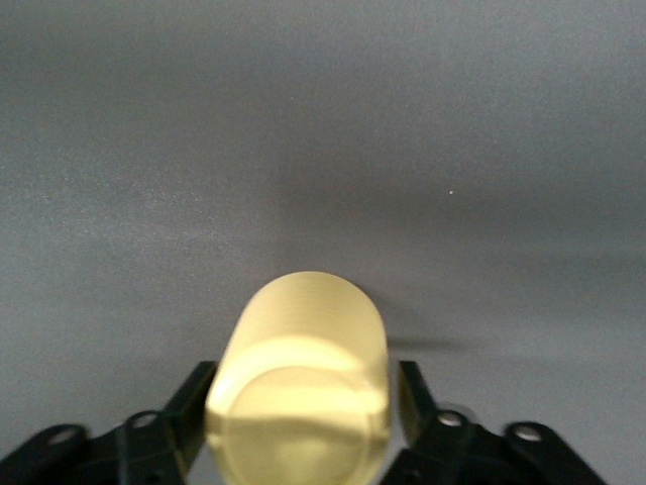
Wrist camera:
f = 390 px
<question>Roughly how far is pixel (84, 216) from pixel (465, 406) in the actual scene?
[A] 11.3 centimetres
[B] 43.3 centimetres
[C] 22.1 centimetres
[D] 84.7 centimetres</question>
<answer>[C]</answer>
<question>Judging by depth only, is pixel (379, 350) nearer to the viewer than pixel (467, 412)?
[A] No
[B] Yes</question>
<answer>[B]</answer>
<question>i need the depth for pixel (36, 220)
[A] 19.9 centimetres
[B] 159.6 centimetres
[C] 79.7 centimetres
[D] 39.8 centimetres</question>
<answer>[A]</answer>
<question>Give me the range from the camera to pixel (411, 422).
[A] 6.2 centimetres
[B] 1.4 centimetres
[C] 3.0 centimetres
[D] 12.9 centimetres</question>
<answer>[D]</answer>
<question>Can you tell how far pixel (261, 465) is from the camera?
[A] 23.4 centimetres
[B] 6.0 centimetres
[C] 11.8 centimetres</question>
<answer>[C]</answer>
